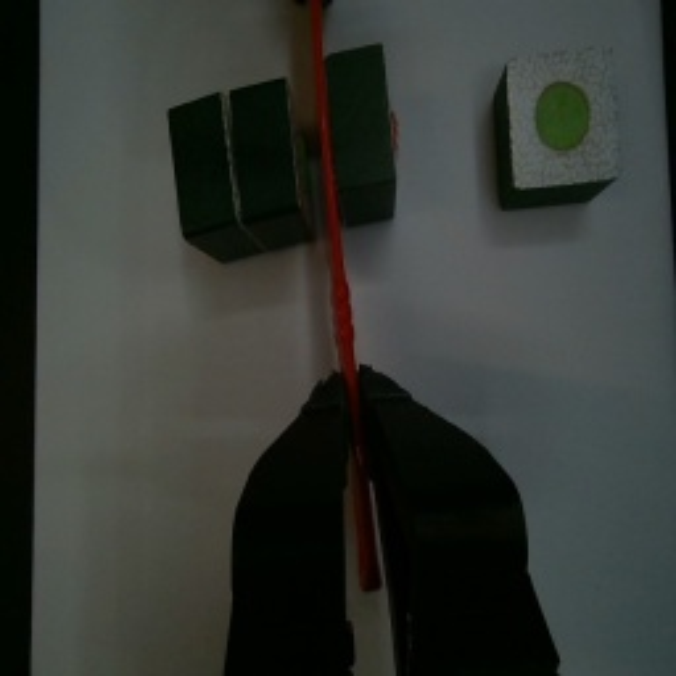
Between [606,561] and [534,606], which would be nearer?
[534,606]

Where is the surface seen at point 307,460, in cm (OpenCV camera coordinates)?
(-0.7, 1.9, 8.6)

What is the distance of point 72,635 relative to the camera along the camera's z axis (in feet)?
0.576

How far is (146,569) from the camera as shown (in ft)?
0.567

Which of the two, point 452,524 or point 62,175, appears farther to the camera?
point 62,175

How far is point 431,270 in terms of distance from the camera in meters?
0.165

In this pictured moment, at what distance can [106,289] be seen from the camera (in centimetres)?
17.9

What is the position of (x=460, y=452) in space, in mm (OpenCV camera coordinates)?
(25, 18, 85)

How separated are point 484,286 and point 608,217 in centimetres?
5.1

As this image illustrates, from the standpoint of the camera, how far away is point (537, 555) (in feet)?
0.519

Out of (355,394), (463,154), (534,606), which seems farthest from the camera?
(463,154)

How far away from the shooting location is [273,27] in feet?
0.569

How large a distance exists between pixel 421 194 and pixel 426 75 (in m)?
0.037

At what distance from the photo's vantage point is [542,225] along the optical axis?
160 millimetres

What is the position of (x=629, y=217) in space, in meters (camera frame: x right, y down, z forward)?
(0.112, -0.035, 0.158)

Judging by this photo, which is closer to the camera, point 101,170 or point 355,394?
point 355,394

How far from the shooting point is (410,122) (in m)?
0.167

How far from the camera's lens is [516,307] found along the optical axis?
6.35 inches

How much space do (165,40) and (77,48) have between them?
0.135 ft

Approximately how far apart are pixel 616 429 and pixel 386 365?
0.090 meters

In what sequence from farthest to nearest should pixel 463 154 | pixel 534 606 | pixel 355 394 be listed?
1. pixel 463 154
2. pixel 355 394
3. pixel 534 606

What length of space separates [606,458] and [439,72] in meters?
0.131

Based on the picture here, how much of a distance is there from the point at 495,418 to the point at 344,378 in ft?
0.233
